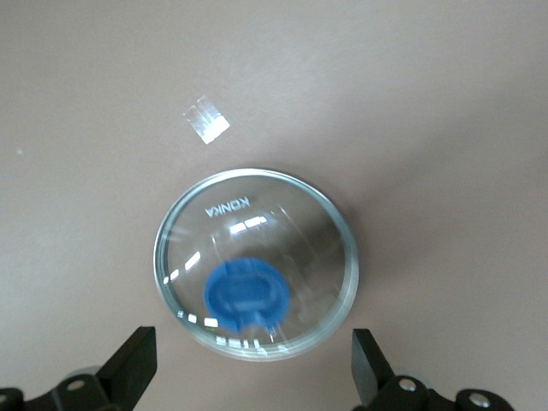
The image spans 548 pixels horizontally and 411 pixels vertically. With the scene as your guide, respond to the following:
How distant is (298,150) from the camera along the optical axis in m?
0.263

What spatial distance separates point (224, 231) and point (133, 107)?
0.407ft

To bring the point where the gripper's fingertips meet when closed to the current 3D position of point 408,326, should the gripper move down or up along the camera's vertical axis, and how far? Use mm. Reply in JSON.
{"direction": "down", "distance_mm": 41}

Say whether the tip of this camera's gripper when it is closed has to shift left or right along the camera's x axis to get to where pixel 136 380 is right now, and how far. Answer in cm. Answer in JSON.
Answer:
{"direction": "left", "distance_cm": 4.4}

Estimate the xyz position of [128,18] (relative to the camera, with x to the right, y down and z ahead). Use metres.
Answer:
(-0.112, -0.145, 0.249)

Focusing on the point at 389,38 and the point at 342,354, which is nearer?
the point at 389,38

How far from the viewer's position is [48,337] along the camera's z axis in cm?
31.9

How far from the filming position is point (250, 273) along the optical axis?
0.232 metres

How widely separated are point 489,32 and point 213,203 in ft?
0.791

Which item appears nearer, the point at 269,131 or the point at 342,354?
the point at 269,131

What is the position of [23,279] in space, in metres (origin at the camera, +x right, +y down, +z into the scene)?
(-0.236, 0.065, 0.306)

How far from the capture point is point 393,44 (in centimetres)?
24.1

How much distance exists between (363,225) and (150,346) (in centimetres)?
18.7

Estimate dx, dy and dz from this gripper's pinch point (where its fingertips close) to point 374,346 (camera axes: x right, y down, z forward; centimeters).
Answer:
(4.9, -0.8, -3.3)

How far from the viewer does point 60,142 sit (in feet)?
0.900

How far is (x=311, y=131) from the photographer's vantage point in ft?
0.850

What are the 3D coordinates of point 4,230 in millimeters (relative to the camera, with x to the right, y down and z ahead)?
(-245, 19, 296)

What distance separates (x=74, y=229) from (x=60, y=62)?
137mm

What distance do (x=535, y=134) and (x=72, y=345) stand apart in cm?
44.3

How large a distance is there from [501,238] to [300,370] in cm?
20.8

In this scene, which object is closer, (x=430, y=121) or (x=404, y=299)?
(x=430, y=121)

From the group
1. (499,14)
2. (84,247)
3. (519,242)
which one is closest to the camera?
(499,14)

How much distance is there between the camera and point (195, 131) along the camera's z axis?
265 mm

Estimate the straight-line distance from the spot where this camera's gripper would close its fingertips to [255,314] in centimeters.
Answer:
7.8

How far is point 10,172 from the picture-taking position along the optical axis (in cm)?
28.3

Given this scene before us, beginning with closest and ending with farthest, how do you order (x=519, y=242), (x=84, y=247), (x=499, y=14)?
(x=499, y=14) → (x=519, y=242) → (x=84, y=247)

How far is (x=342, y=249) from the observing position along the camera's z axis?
10.88 inches
